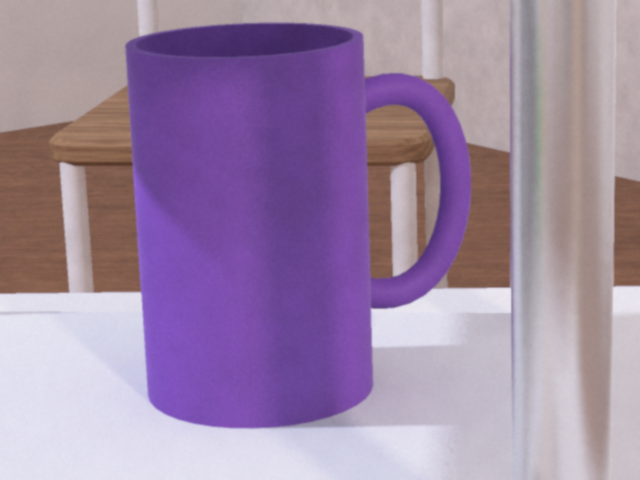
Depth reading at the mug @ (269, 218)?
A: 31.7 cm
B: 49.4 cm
B: 49.4 cm
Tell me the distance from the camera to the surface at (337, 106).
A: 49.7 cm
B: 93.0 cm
A: 49.7 cm
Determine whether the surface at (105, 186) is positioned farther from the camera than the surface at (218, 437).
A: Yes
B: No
A: Yes
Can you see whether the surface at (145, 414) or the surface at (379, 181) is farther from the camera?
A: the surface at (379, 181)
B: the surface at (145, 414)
A: the surface at (379, 181)
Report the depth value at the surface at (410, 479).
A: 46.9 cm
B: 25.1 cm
A: 46.9 cm
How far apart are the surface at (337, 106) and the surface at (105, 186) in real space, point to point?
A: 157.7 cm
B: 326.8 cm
B: 326.8 cm
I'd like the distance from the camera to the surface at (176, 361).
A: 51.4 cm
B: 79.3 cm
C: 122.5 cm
A: 51.4 cm
